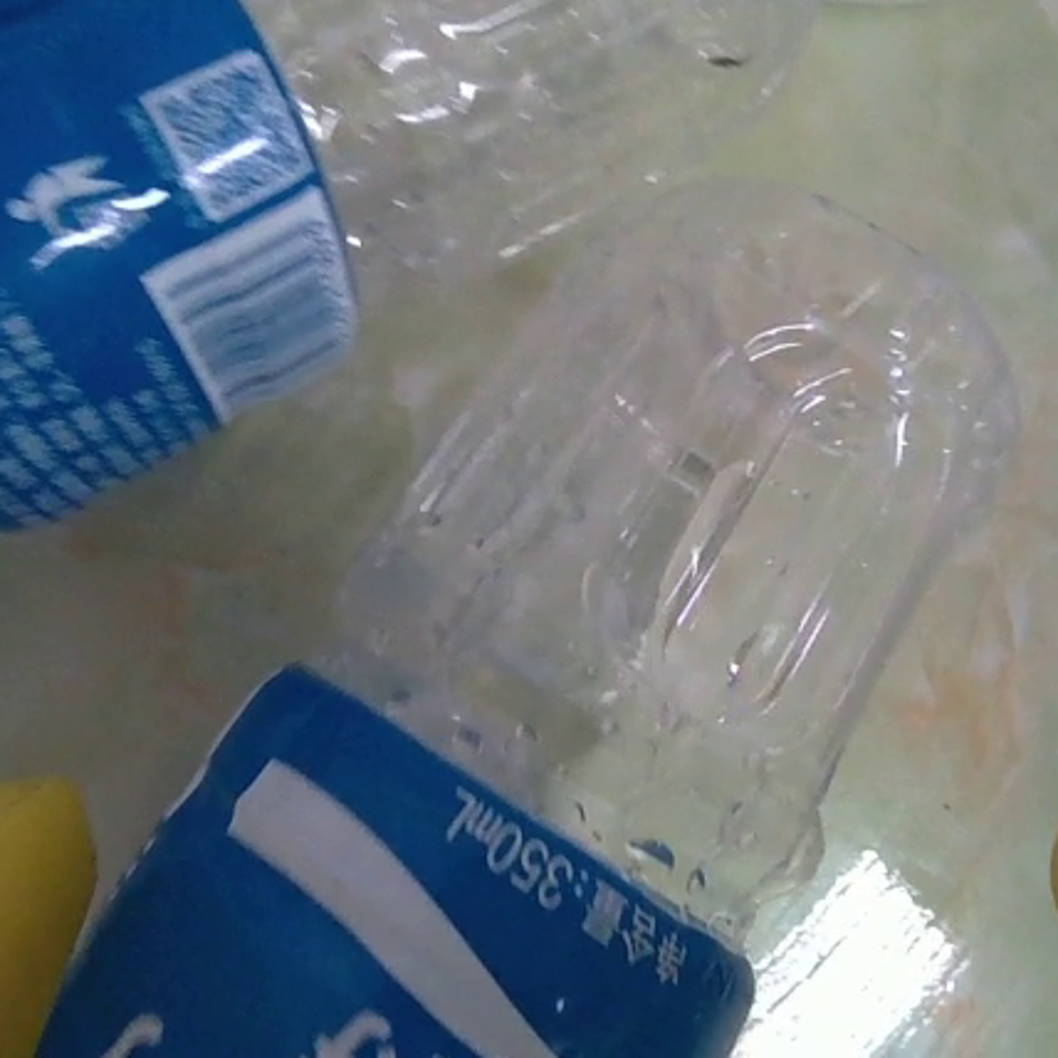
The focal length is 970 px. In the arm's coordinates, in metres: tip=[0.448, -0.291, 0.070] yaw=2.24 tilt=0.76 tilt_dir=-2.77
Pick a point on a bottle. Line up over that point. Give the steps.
Bottle: pixel (545, 784)
Spot straight below the gripper: (476, 733)
Error right in the image ≈ 0.011 m
Error up in the image ≈ -0.007 m
Image right, in the arm's axes = (cos(yaw), sin(yaw)) = (cos(2.24), sin(2.24)) = (-0.620, 0.784)
Image up, in the arm's axes = (-sin(yaw), cos(yaw)) = (-0.784, -0.620)
Move = error right × image right + error up × image up = 0.011 × (-0.620, 0.784) + (-0.007) × (-0.784, -0.620) = (-0.001, 0.013) m
New position = tip + move = (0.448, -0.291) + (-0.001, 0.013) = (0.447, -0.278) m
Distance to move = √((-0.001)² + 0.013²) = 0.013 m
Lined up already (within 0.02 m)? 0.013 < 0.02, so yes
